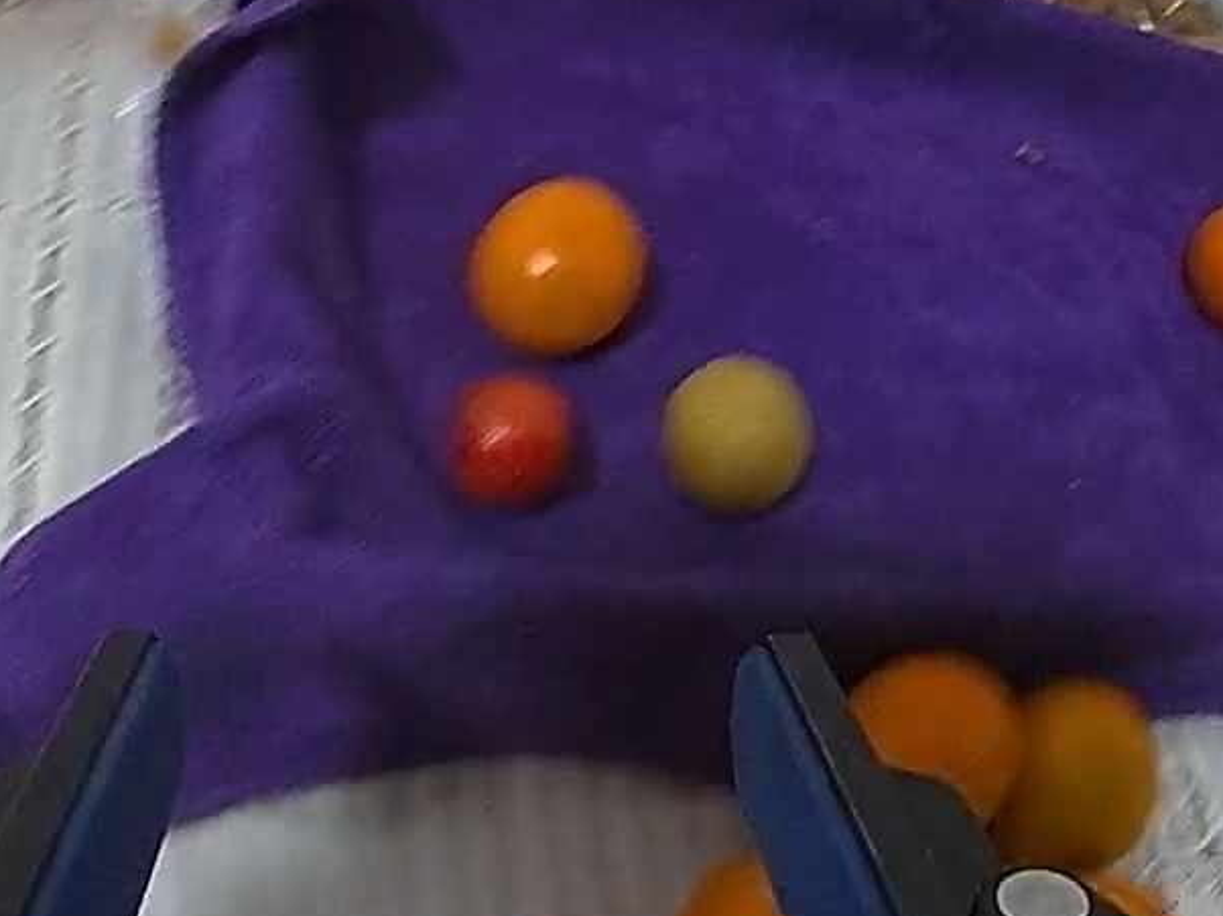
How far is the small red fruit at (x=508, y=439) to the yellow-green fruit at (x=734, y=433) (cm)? 4.0
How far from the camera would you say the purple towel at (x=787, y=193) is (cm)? 29.5
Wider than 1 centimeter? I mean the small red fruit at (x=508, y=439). yep
